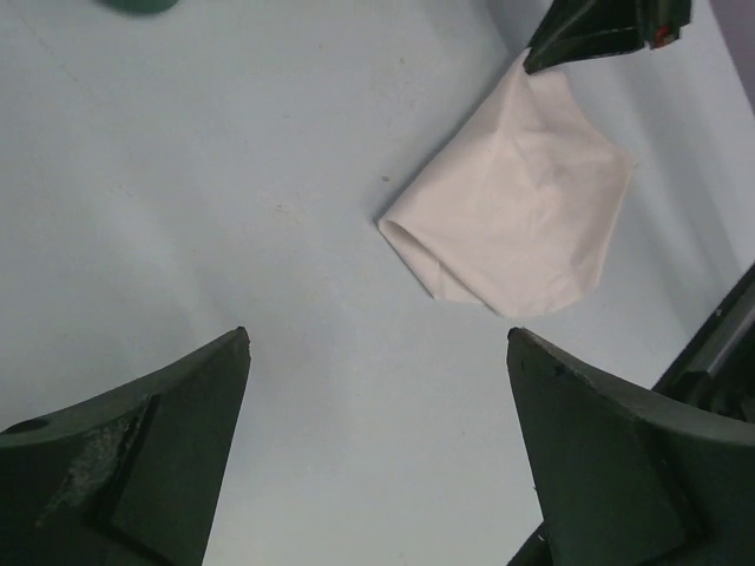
<question>Please estimate how far the cloth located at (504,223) lies ahead of the gripper tips along its pointing axis.</question>
<answer>15.6 cm.</answer>
<question>Measure the sideways offset of the cloth from the jaws.</question>
<answer>Right 8.8 cm.</answer>
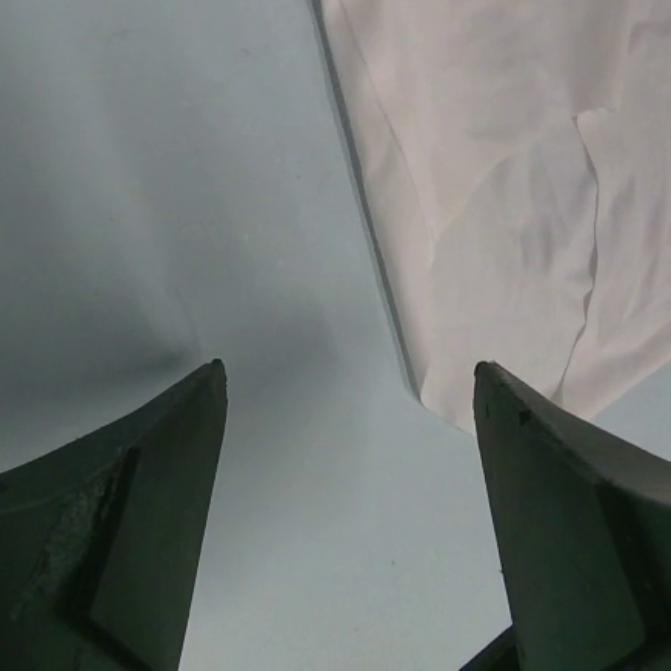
<question>Please estimate how far the cloth located at (567,97) lies ahead of the gripper tips along its pointing axis.</question>
<answer>11.5 cm.</answer>
<question>Measure the sideways offset of the cloth located at (567,97) from the jaws.</question>
<answer>Right 8.1 cm.</answer>
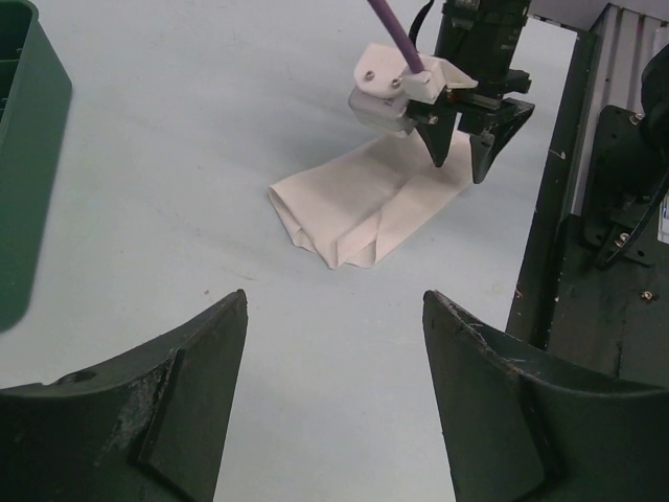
<question>Please estimate how far the green compartment tray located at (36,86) lies ahead of the gripper tips along its pointing axis.</question>
<answer>26.2 cm.</answer>
<question>Measure the sideways offset of the green compartment tray from the jaws.</question>
<answer>Left 26.5 cm.</answer>
